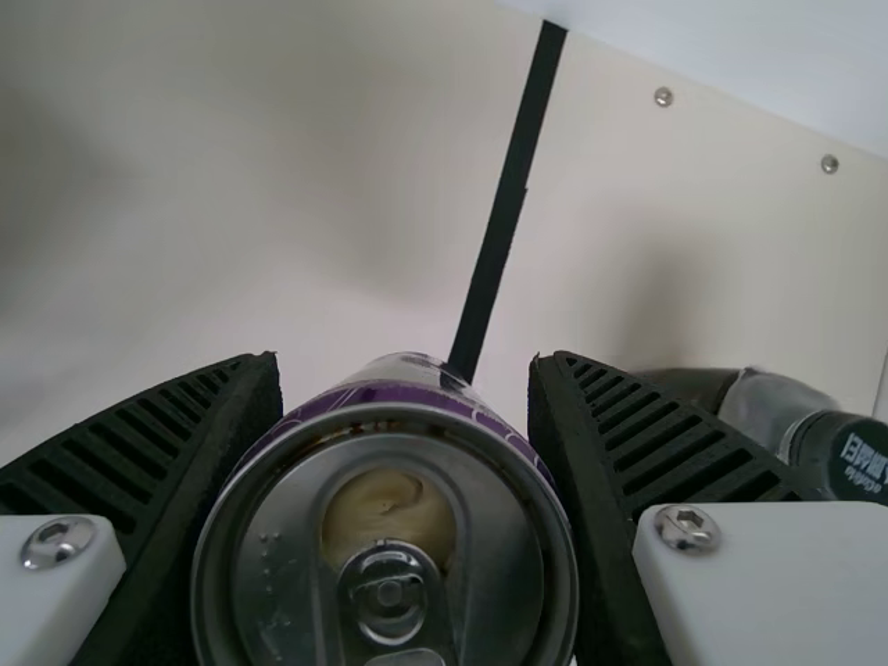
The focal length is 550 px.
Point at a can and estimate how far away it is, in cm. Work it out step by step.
Pixel: (390, 527)
Opposite edges: (212, 509), (561, 509)
Span in the image = 561 - 212 = 349 px
Real span ~ 5.0 cm
Depth = focal length * real span / span in the image = 550 * 5.0 / 349 = 7.9 cm
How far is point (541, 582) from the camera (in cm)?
8.0
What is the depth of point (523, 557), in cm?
8.1
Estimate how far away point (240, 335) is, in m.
0.327
